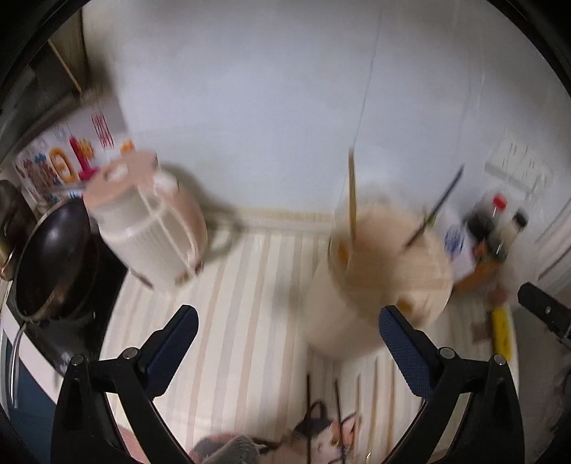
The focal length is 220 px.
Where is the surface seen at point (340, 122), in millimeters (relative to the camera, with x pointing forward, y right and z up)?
(256, 71, 163)

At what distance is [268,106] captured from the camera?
24.7cm

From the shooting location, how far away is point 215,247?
16.40 inches

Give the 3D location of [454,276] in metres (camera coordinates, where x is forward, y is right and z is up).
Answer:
(0.255, 0.250, -0.050)

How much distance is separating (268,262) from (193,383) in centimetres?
25.4

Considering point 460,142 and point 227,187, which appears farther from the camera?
point 227,187

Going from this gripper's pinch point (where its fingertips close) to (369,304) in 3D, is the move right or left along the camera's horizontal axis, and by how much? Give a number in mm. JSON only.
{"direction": "right", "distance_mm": 66}

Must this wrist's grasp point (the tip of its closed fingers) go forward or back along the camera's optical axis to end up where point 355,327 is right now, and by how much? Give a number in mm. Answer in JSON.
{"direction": "forward", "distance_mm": 44}

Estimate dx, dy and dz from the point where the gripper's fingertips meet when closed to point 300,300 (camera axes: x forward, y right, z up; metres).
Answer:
(0.233, 0.021, -0.063)

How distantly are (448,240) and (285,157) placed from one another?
0.285m

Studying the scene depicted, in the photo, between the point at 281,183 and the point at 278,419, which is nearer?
the point at 278,419

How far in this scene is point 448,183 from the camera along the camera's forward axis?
0.988ft

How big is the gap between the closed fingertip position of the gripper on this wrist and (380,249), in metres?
0.113

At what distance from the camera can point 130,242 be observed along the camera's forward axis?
23.8 centimetres

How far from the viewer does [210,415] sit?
24.1 centimetres

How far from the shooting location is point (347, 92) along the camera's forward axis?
0.718 ft

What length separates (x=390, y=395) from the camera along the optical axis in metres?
0.265

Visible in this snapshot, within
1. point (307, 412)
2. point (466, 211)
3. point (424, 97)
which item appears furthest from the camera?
point (466, 211)

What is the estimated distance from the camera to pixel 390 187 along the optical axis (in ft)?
1.094

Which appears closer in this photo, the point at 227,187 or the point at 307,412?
the point at 307,412

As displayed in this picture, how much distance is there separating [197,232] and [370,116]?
0.900 feet

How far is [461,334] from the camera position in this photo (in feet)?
1.028

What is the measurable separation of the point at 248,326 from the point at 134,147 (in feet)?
1.247

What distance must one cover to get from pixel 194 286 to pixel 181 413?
0.758ft

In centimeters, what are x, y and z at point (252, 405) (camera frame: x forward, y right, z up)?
(25.8, -5.4, -24.5)

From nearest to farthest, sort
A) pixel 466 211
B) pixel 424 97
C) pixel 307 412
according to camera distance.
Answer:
1. pixel 424 97
2. pixel 307 412
3. pixel 466 211

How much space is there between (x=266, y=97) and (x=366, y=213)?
0.193 metres
